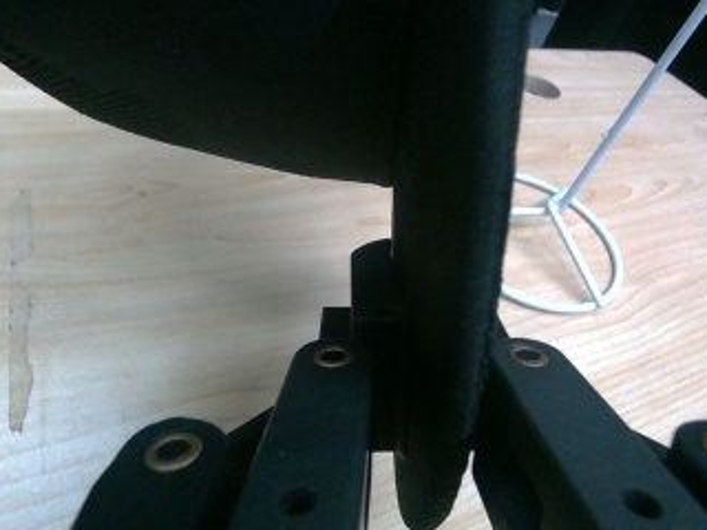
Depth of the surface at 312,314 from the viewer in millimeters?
About 258 mm.

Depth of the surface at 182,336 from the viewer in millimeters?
About 235 mm.

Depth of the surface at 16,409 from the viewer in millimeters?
About 198 mm.

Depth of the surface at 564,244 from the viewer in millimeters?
About 309 mm.

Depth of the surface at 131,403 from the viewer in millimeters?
About 209 mm.

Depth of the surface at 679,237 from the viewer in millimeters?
About 375 mm.

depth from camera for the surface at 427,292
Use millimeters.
About 70 mm.

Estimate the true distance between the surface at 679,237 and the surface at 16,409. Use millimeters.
About 443 mm.

